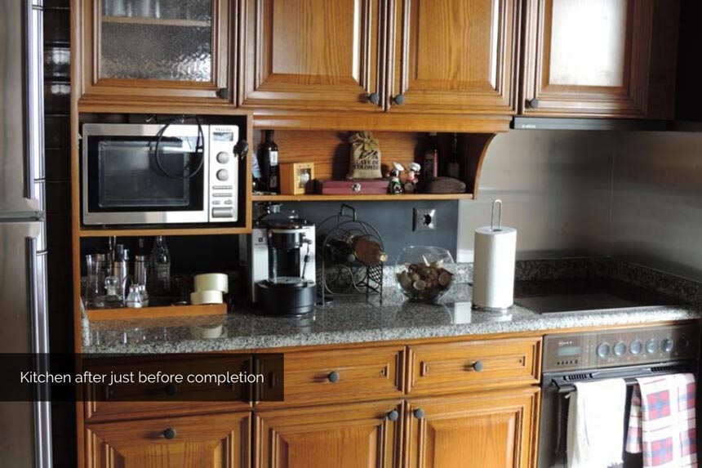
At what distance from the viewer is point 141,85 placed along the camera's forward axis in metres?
2.56

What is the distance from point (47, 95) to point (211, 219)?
0.61 metres

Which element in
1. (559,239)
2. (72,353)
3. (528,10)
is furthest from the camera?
(559,239)

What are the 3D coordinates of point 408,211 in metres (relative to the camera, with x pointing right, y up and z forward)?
(0.22, 0.08, 3.26)

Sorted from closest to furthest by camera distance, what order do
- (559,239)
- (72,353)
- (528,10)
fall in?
(72,353) → (528,10) → (559,239)

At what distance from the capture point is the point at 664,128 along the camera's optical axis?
3178mm

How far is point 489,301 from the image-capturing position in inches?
114

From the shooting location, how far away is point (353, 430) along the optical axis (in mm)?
2643

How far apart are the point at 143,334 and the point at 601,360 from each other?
59.2 inches

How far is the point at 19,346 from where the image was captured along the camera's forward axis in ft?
7.11

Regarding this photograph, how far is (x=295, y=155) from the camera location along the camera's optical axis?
3.07 meters

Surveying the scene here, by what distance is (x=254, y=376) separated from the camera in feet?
8.26

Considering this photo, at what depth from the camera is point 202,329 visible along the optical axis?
255 cm

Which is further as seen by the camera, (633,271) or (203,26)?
(633,271)

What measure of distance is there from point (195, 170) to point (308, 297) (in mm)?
533

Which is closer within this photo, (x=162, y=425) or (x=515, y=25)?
(x=162, y=425)

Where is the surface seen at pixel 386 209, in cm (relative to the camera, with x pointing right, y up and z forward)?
(13, 9, 322)

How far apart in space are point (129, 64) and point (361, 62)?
728 mm

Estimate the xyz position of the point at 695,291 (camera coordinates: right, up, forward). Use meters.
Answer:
(1.24, -0.20, 3.09)

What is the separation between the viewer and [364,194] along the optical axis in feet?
9.86

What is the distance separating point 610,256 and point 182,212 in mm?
1848

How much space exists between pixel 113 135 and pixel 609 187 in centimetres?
204

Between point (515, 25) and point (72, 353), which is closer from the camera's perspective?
point (72, 353)
